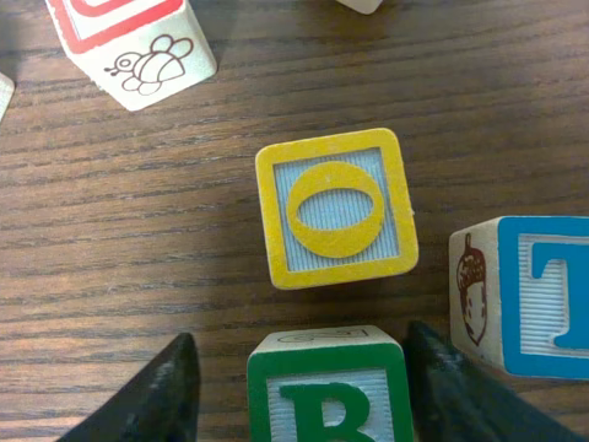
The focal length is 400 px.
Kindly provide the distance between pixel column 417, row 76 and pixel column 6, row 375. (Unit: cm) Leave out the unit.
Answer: 14.3
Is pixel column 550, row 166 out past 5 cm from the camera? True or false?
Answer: True.
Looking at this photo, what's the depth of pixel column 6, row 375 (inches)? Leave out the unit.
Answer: 4.3
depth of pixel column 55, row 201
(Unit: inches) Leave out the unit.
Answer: 4.6
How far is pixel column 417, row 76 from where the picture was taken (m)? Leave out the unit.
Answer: 0.114
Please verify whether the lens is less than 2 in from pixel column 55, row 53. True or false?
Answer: False.
